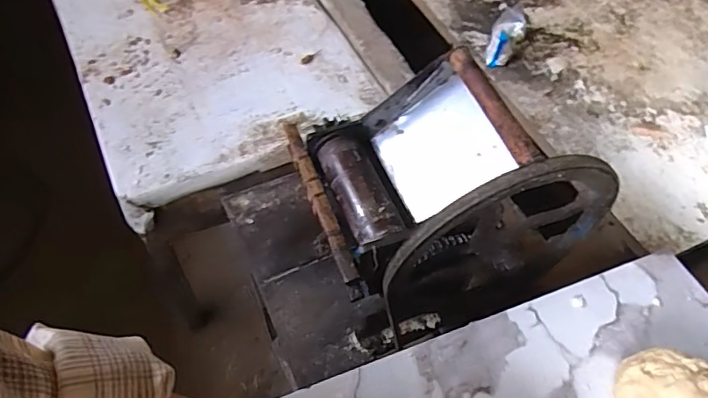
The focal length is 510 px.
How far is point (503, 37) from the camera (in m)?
0.99
